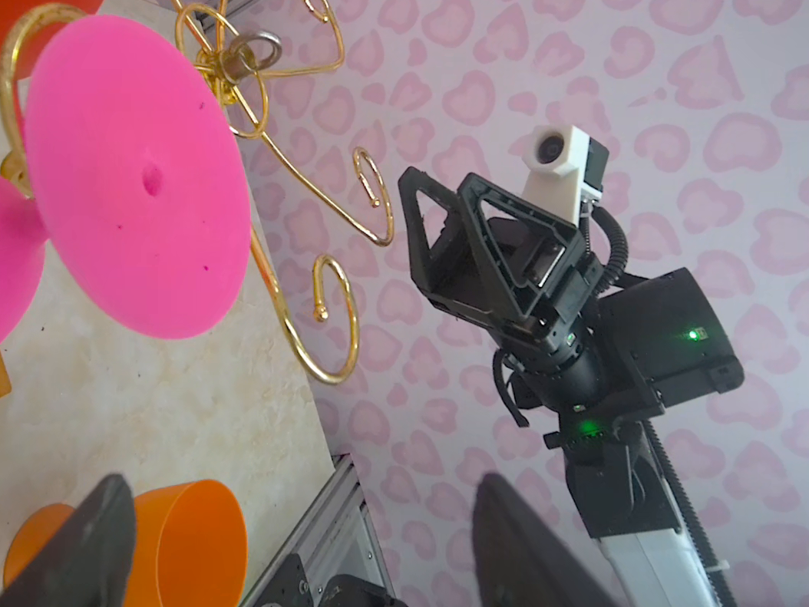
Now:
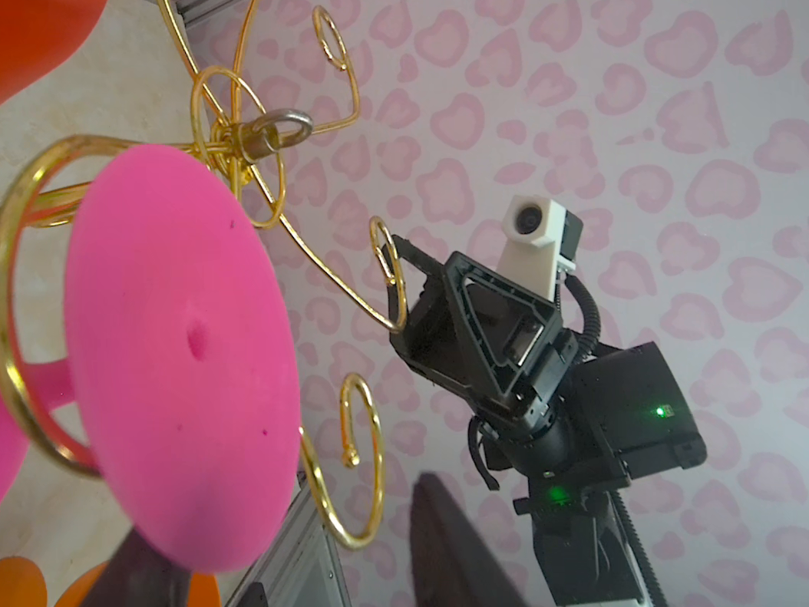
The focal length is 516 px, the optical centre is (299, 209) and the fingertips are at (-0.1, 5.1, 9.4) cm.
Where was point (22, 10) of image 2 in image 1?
out of view
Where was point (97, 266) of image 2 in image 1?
[58, 101]
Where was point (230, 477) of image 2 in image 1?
[177, 289]
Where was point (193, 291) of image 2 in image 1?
[150, 141]
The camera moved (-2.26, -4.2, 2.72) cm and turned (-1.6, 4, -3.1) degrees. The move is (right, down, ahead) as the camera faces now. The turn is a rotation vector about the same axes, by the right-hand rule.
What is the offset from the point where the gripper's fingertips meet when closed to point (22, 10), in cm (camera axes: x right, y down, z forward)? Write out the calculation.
Same point in image 1: out of view, so can't triangulate
Estimated depth ≈ 21.2 cm
Right of the camera ≈ -11.3 cm
Down from the camera ≈ -7.7 cm
From the fingertips = (right, down, depth) − fingertips = (-11.3, -7.7, 21.2) − (-0.1, 5.1, 9.4) = (-11.2, -12.8, 11.8) cm
Between the fingers? no
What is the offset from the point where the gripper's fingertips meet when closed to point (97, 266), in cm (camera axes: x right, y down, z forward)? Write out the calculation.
Same point in image 1: (58, 101)
Lens distortion: small
With the camera's turn undone = (58, 101) rotated by (1.6, -4, 3.1) degrees = (18, 67)
Parallax in y = 67 − 266 = -199 px
Pixels from centre = 67 − 209 = -142 px
Depth = (focal length × move down − pixels from centre × move ahead) / parallax = (516 × (-4.2) − (-142) × 2.72) / (-199) = (-2167.2 − (-386.24)) / (-199) = -1780.96 / (-199) = 8.9 cm
Right of the camera = (x − centre x) × depth / focal length = (97 − 299) × 8.9 / 516 = -3.5 cm
Down from the camera = (y − centre y) × depth / focal length = (266 − 209) × 8.9 / 516 = 1.0 cm
From the fingertips = (right, down, depth) − fingertips = (-3.5, 1.0, 8.9) − (-0.1, 5.1, 9.4) = (-3.4, -4.1, -0.5) cm
Between the fingers? no
